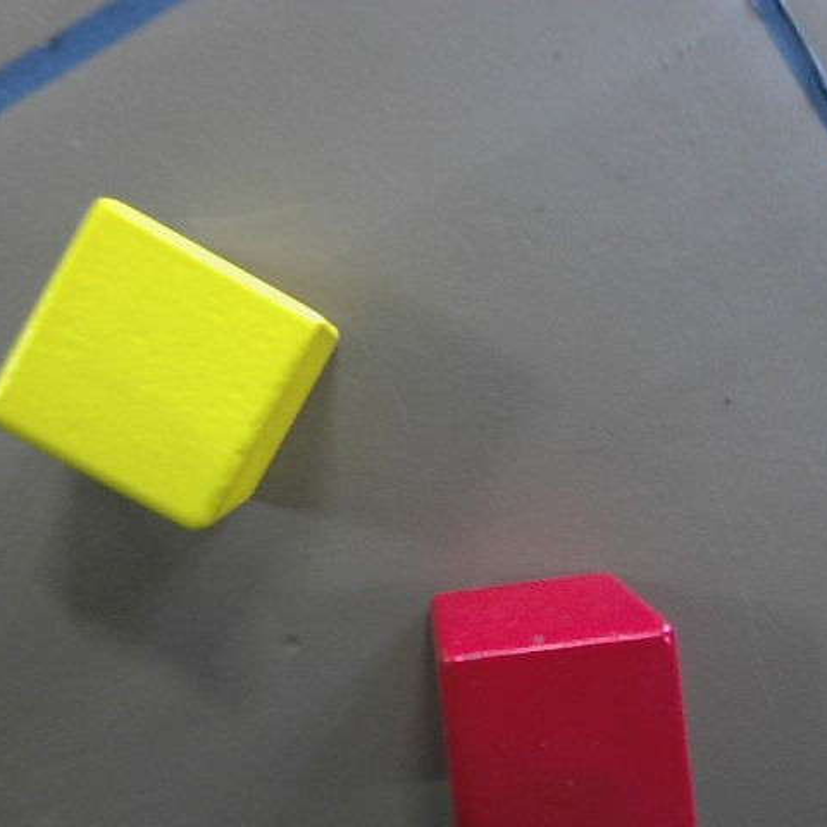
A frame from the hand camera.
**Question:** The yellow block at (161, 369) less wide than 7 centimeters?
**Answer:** yes

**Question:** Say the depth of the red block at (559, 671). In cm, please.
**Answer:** 15.6 centimeters.

